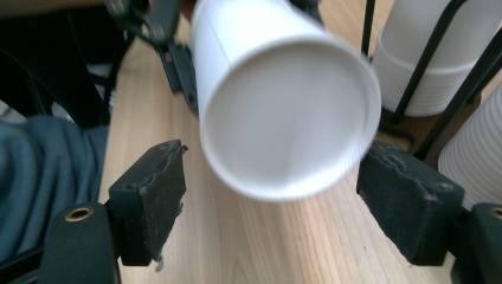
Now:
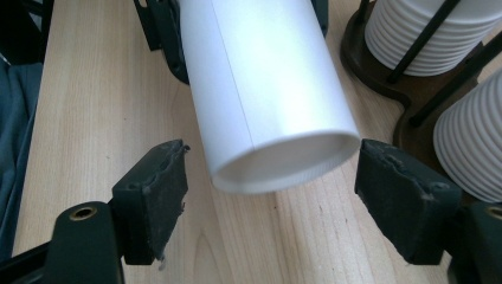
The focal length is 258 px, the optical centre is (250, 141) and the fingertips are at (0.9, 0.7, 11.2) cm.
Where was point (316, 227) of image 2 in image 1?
[337, 255]
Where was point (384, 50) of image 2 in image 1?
[383, 97]
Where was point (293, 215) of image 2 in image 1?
[315, 245]
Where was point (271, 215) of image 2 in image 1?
[296, 245]
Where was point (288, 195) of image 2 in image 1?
[310, 226]
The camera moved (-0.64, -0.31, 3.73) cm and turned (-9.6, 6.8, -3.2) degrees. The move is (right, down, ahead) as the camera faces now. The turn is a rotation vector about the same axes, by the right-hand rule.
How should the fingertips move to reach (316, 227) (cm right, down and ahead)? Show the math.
Same point in image 1: (337, 255)
Lens distortion: small
Corrected for the turn = (337, 255) rotated by (9.6, -6.8, 3.2) degrees = (295, 207)
Shift in x = 295 - 316 = -21 px
Pixels from centre = 295 - 250 = 45 px
Depth = (focal length × move right - pixels from centre × move ahead) / shift = (258 × (-0.64) - 45 × 3.73) / (-21) = (-165.12 - 167.85) / (-21) = -332.97 / (-21) = 15.9 cm
Right of the camera = (x - centre x) × depth / focal length = (316 - 250) × 15.9 / 258 = 4.1 cm
Down from the camera = (y - centre y) × depth / focal length = (227 - 141) × 15.9 / 258 = 5.3 cm
From the fingertips = (right, down, depth) - fingertips = (4.1, 5.3, 15.9) - (0.9, 0.7, 11.2) = (3.2, 4.6, 4.7) cm
Between the fingers? no
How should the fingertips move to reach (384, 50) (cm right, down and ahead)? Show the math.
Same point in image 1: (383, 97)
Lens distortion: small
Corrected for the turn = (383, 97) rotated by (9.6, -6.8, 3.2) degrees = (354, 61)
Shift in x = 354 - 384 = -30 px
Pixels from centre = 354 - 250 = 104 px
Depth = (focal length × move right - pixels from centre × move ahead) / shift = (258 × (-0.64) - 104 × 3.73) / (-30) = (-165.12 - 387.92) / (-30) = -553.04 / (-30) = 18.4 cm
Right of the camera = (x - centre x) × depth / focal length = (384 - 250) × 18.4 / 258 = 9.6 cm
Down from the camera = (y - centre y) × depth / focal length = (50 - 141) × 18.4 / 258 = -6.5 cm
From the fingertips = (right, down, depth) - fingertips = (9.6, -6.5, 18.4) - (0.9, 0.7, 11.2) = (8.7, -7.2, 7.2) cm
Between the fingers? no
